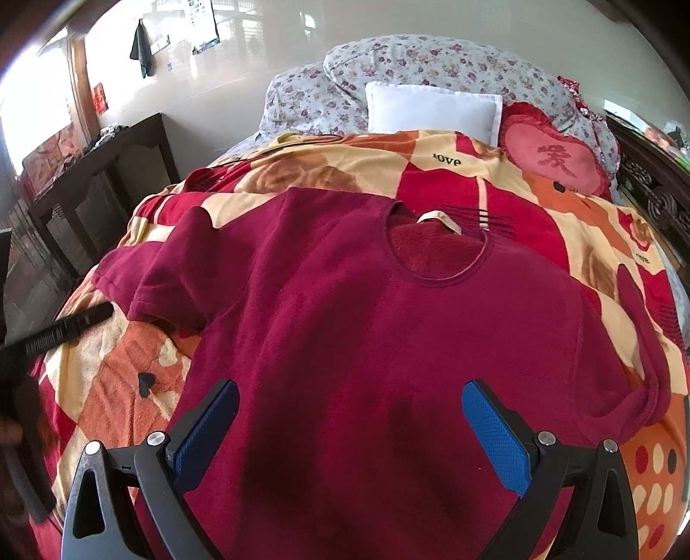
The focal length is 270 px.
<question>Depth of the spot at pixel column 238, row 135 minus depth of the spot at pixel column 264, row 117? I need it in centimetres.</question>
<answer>The spot at pixel column 238, row 135 sits 36.4 centimeters further back.</answer>
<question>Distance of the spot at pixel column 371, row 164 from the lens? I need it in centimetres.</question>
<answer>Around 37.6 centimeters.</answer>
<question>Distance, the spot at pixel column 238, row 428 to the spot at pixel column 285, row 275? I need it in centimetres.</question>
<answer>I get 13.7 centimeters.</answer>
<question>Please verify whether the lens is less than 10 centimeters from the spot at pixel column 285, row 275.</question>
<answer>No</answer>
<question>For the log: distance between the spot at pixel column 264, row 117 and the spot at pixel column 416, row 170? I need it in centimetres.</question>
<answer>They're about 75.8 centimeters apart.</answer>
